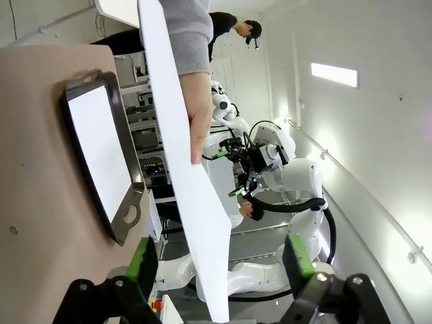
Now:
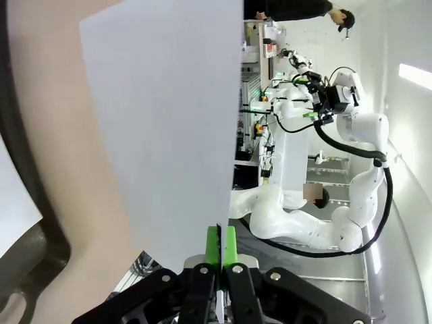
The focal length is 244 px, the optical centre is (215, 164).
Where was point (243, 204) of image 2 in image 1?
[184, 273]
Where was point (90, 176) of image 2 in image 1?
out of view
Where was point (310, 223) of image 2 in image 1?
[257, 272]
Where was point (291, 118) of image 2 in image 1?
[209, 146]
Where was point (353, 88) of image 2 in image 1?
[279, 147]
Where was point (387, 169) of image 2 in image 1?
[326, 207]
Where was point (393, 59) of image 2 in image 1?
[303, 59]
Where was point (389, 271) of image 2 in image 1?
[343, 259]
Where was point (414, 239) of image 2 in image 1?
[360, 227]
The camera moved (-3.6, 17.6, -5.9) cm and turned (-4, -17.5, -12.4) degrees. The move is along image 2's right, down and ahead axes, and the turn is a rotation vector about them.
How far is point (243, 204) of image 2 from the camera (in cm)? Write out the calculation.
Match in image 1: (184, 273)
Lens distortion: too large to triangulate
Depth ≈ 89.5 cm
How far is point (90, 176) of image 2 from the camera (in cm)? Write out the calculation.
Match in image 1: out of view, so can't triangulate
Depth ≈ 33.3 cm
